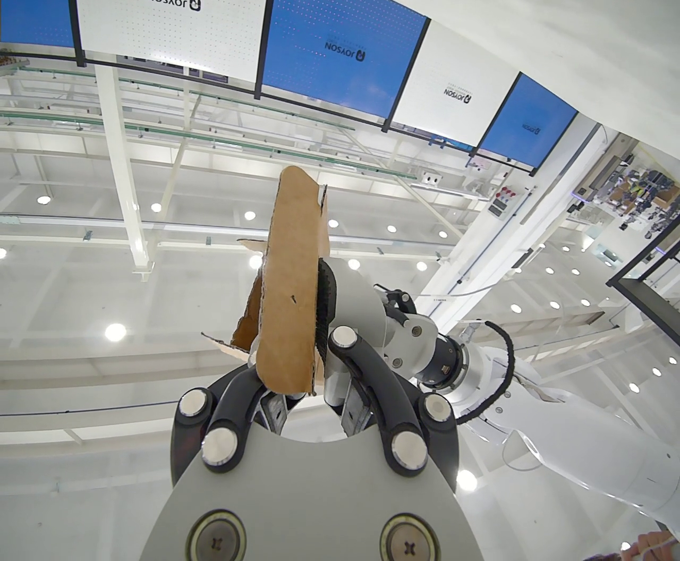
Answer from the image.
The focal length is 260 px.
the point at column 175, row 296 depth beyond the point at column 196, row 427 (inches) = 136.2
farther from camera (the point at column 104, row 77 vs the cardboard panel at column 290, row 266) = point at column 104, row 77
the point at column 473, row 502 range from camera (inches) = 108.0
more distant of the point at column 118, row 360 / the point at column 354, row 370 = point at column 118, row 360
